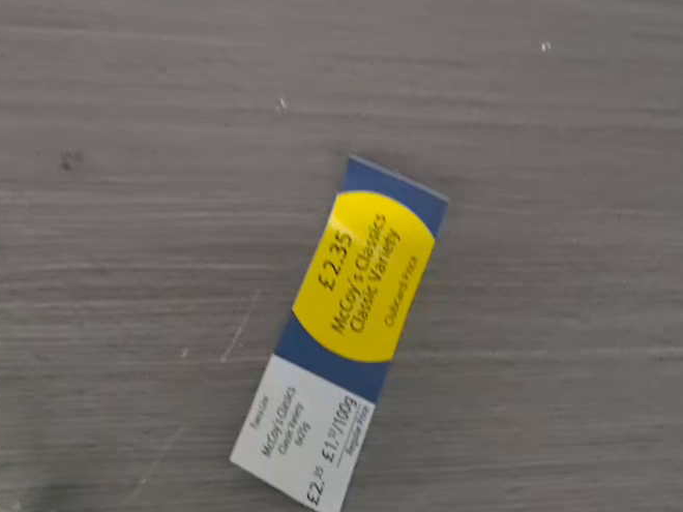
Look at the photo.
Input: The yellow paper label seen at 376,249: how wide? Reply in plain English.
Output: The yellow paper label seen at 376,249 has a width of 38mm.
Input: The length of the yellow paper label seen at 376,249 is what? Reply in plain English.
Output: The estimate for the length of the yellow paper label seen at 376,249 is 56mm.
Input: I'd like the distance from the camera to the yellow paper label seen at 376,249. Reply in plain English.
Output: The depth of the yellow paper label seen at 376,249 is 256mm.
